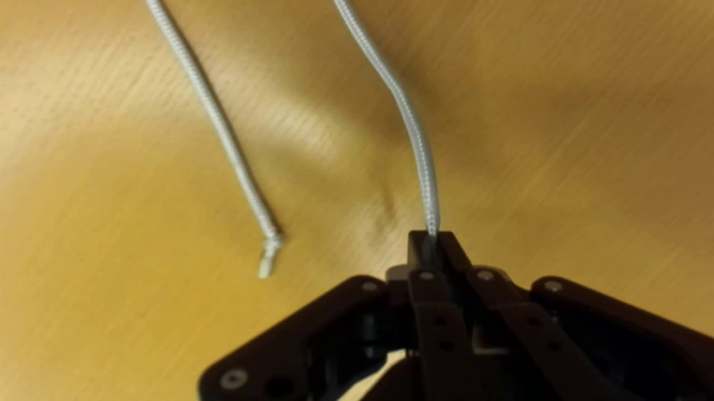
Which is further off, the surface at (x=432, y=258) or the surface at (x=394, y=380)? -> the surface at (x=432, y=258)
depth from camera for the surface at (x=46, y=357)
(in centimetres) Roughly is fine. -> about 25 cm
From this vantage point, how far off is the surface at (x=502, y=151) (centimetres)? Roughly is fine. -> about 23 cm
